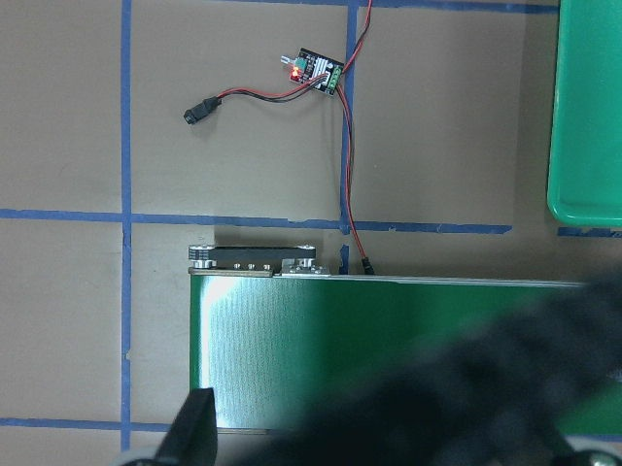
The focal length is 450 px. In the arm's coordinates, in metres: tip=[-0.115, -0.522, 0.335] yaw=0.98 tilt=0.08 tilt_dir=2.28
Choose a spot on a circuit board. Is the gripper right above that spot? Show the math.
Circuit board: pixel (309, 63)
Where the gripper would land: (323, 284)
Gap right in the image ≈ -0.008 m
Gap up in the image ≈ 0.227 m
Image right, in the arm's axes = (cos(yaw), sin(yaw)) = (cos(0.98), sin(0.98)) = (0.557, 0.830)
Image up, in the arm's axes = (-sin(yaw), cos(yaw)) = (-0.830, 0.557)
Move = gap right × image right + gap up × image up = -0.008 × (0.557, 0.830) + 0.227 × (-0.830, 0.557) = (-0.193, 0.120) m
Target = tip + move = (-0.115, -0.522) + (-0.193, 0.120) = (-0.308, -0.402) m
Length of the move = √((-0.193)² + 0.120²) = 0.227 m
Lined up (within 0.02 m)? 0.227 ≥ 0.02, so no
